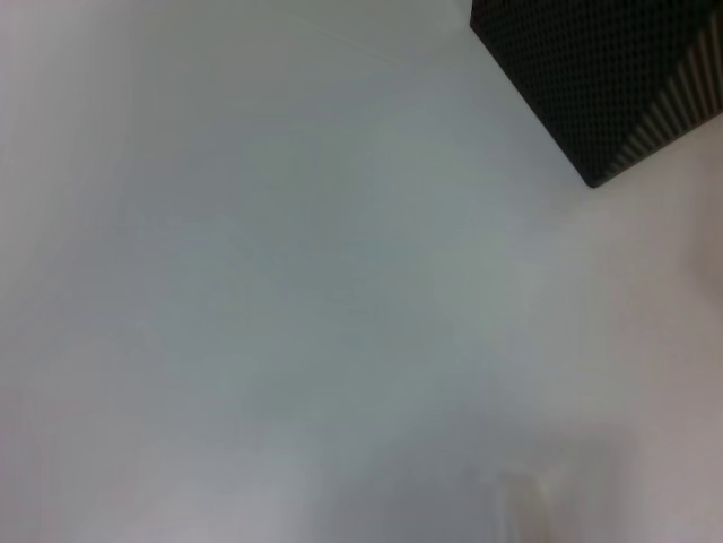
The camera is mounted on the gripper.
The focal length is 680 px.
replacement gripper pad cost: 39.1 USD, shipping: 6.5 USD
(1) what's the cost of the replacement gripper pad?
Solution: The replacement gripper pad costs 39.1 USD.
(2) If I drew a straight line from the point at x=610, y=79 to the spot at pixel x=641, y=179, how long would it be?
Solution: ~5.1 centimeters
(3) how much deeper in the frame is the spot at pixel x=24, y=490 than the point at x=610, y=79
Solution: ~2.9 centimeters
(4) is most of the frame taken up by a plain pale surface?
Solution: Yes, a plain pale surface fills most of the view.
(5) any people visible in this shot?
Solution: No, nobody in view.
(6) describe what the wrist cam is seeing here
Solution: A mostly empty, pale grey-white surface with part of a dark, mesh-textured object at the top right and a blurry pale shape at the bottom edge.
